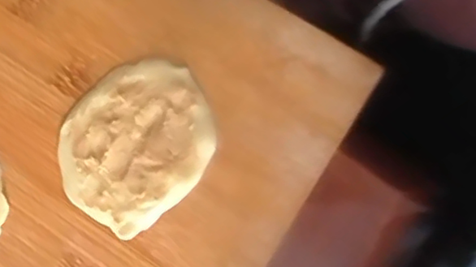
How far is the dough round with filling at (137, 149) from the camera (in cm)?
31.2
